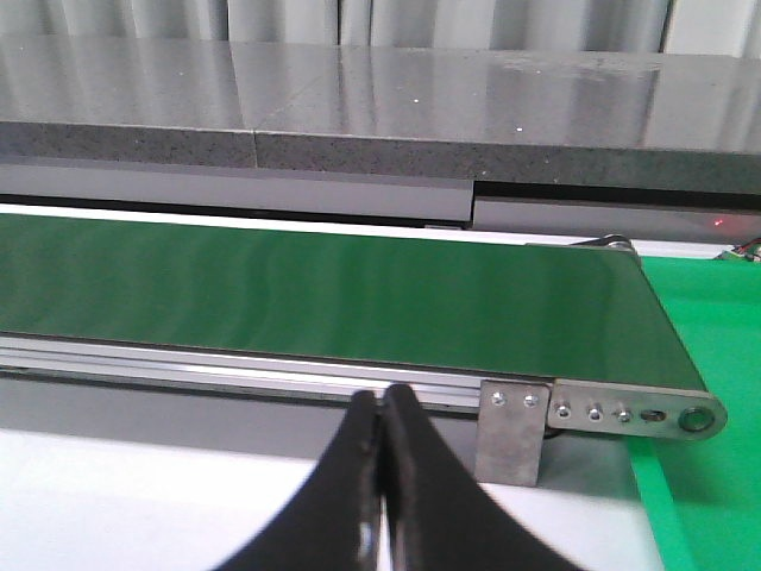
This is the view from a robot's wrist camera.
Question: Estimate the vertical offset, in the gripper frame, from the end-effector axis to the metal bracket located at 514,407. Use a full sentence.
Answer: For the arm to point straight at the metal bracket located at 514,407, its up/down shift in the gripper's frame is 9.9 centimeters down.

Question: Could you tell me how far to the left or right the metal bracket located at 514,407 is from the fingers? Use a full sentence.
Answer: For the fingers to line up with the metal bracket located at 514,407, the hand should shift 6.6 centimeters to the right.

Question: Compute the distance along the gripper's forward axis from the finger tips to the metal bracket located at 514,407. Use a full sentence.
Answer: The axial distance from the jaws to the metal bracket located at 514,407 is 15.9 centimeters.

